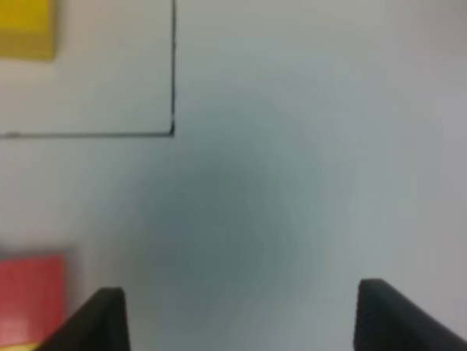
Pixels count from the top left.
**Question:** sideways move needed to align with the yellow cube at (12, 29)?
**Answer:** 10.3 cm left to line up with the yellow cube at (12, 29).

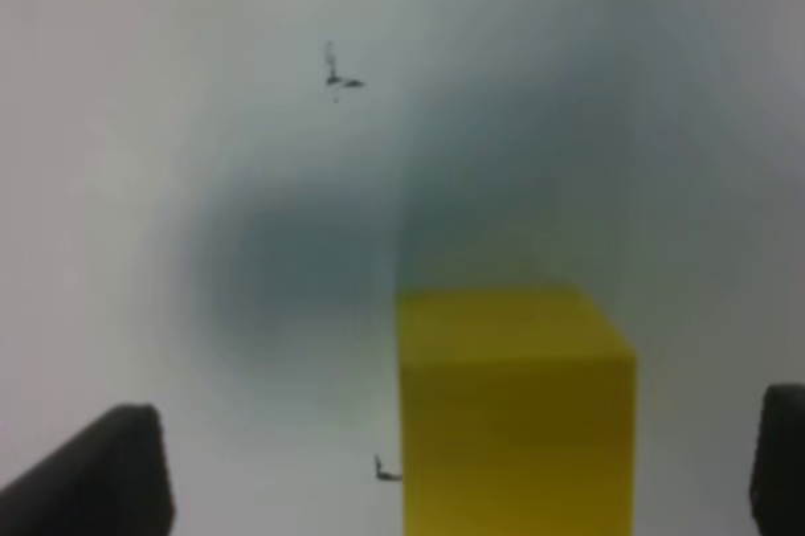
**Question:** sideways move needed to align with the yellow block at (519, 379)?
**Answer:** 1.1 cm right to line up with the yellow block at (519, 379).

